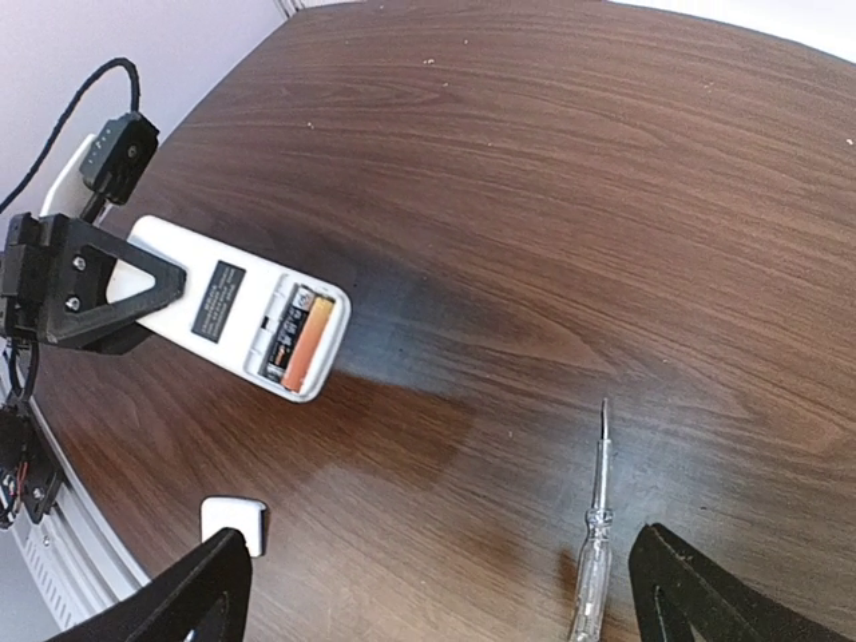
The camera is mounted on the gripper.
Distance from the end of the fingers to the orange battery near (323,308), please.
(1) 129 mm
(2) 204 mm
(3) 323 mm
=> (1)
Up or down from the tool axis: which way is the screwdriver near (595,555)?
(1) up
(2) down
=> (2)
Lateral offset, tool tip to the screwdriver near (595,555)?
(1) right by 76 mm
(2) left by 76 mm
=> (1)
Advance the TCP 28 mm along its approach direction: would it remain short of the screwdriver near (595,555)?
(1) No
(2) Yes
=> (2)
